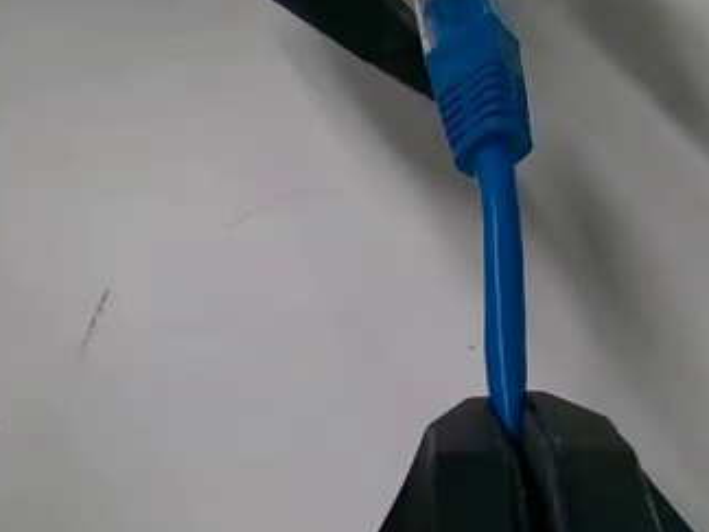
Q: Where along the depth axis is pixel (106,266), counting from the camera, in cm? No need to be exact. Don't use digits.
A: Twenty centimetres.
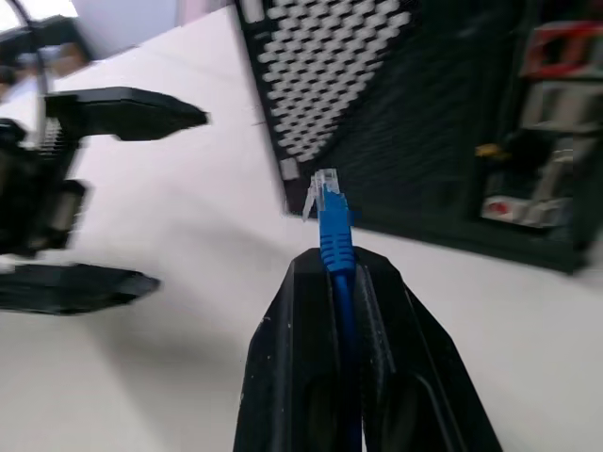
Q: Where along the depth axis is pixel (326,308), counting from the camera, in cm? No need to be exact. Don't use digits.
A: Seven centimetres.
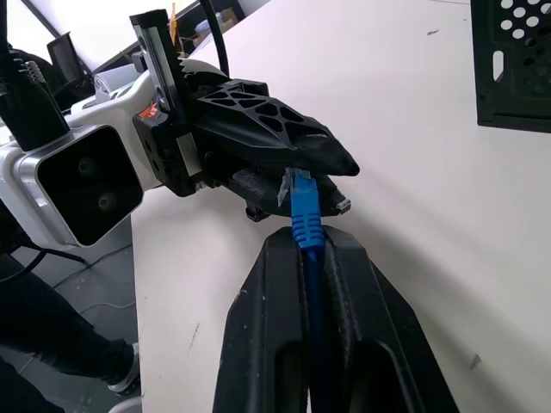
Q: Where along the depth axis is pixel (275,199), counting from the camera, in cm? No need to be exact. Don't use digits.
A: Thirteen centimetres.
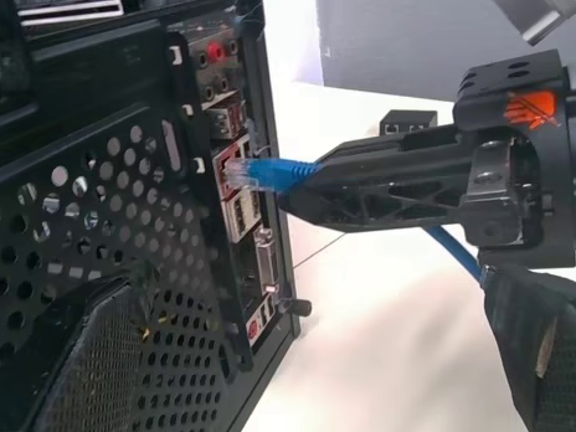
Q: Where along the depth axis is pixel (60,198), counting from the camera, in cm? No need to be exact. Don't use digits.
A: Thirteen centimetres.
